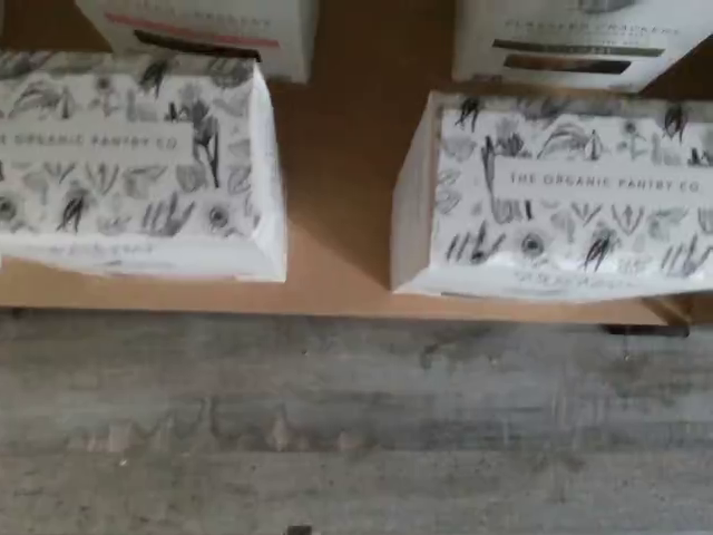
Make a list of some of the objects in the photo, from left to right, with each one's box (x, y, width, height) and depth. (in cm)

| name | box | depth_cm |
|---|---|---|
| white patterned cracker box | [0, 52, 286, 230] | 23.0 |
| white patterned cracker box | [76, 0, 243, 82] | 35.3 |
| white patterned cracker box | [392, 94, 321, 208] | 23.4 |
| white patterned cracker box | [453, 0, 260, 93] | 36.6 |

